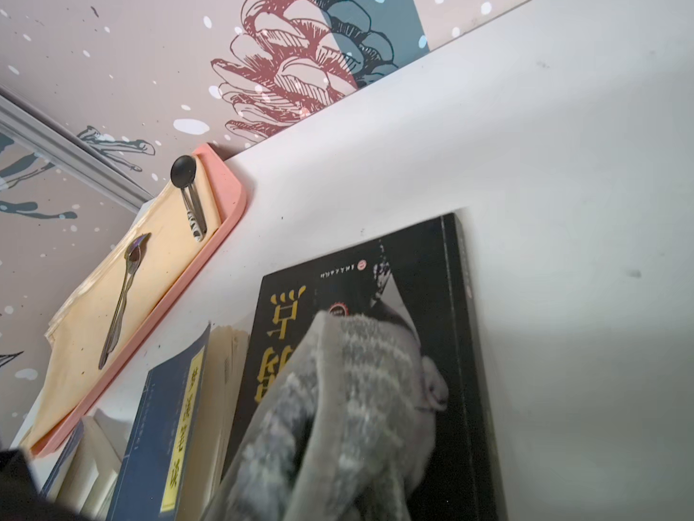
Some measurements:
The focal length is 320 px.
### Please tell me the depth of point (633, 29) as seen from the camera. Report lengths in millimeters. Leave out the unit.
169

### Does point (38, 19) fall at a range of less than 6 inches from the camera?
No.

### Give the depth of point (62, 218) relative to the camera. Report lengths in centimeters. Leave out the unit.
53.5

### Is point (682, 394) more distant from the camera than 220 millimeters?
No.

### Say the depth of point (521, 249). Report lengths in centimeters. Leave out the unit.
13.8

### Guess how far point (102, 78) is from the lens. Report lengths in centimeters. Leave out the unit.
39.0

